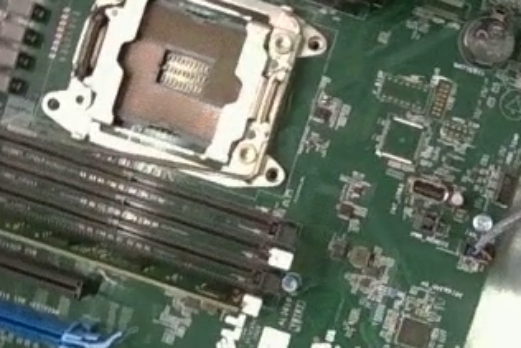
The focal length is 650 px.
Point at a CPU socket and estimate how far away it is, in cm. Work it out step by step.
Location: (183, 58)
Edges: (80, 41), (281, 104)
Size in the image = sqrt((281 - 80)^2 + (104 - 41)^2) = 211 px
True size: about 8.6 cm
Depth = focal length * true size / size in the image = 650 * 8.6 / 211 = 26.5 cm
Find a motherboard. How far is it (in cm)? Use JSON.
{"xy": [165, 182], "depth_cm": 26.3}
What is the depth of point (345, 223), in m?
0.268
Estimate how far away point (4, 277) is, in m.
0.267
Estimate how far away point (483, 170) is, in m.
0.268
